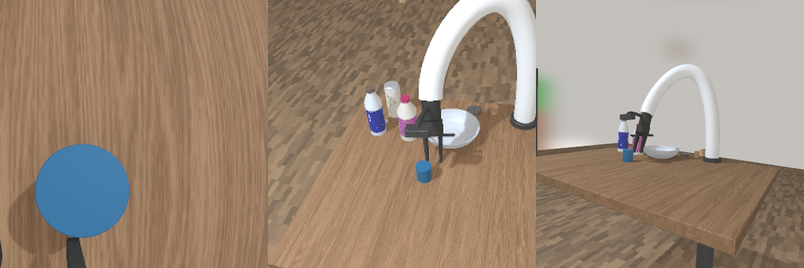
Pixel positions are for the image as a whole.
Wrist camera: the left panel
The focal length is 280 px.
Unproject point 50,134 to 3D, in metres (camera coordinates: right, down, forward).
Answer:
(-0.055, 0.000, 0.176)

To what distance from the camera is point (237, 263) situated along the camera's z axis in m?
0.19

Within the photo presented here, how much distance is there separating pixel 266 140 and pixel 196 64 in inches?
3.18

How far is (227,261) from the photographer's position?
0.19m

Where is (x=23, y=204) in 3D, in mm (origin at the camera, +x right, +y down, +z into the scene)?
(-71, 47, 168)

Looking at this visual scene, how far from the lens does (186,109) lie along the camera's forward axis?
7.73 inches

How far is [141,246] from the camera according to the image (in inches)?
7.10

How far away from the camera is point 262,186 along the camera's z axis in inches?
8.00

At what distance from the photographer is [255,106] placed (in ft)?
0.68

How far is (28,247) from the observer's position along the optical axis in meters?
0.17

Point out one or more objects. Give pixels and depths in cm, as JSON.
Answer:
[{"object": "cylinder", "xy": [81, 190], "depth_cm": 12.7}]

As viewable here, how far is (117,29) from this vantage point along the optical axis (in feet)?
0.63
